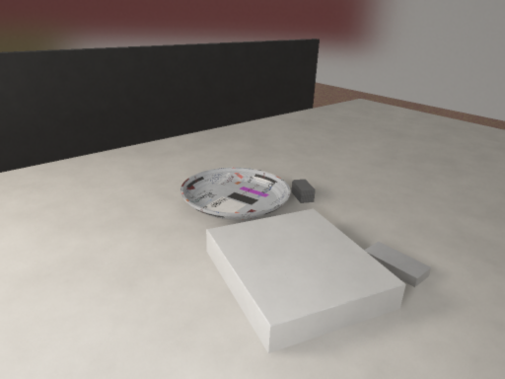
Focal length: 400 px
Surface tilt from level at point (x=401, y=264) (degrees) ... 1
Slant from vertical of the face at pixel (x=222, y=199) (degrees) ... 90
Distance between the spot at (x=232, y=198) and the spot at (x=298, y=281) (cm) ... 23.4
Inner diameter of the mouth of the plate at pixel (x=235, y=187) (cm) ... 15.2
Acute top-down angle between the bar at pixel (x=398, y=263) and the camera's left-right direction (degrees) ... 49
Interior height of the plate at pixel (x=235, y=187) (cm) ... 1.6
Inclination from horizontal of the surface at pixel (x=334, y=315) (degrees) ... 90
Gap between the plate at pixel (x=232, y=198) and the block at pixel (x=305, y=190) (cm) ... 1.2
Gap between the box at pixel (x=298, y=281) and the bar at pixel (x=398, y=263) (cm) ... 2.0
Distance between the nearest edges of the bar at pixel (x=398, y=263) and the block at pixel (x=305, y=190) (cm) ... 13.6
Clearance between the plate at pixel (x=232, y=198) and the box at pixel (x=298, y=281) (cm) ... 3.2
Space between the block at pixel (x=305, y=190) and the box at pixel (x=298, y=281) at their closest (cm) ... 7.3
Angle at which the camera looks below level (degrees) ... 25
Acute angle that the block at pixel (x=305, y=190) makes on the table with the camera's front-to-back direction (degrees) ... 16
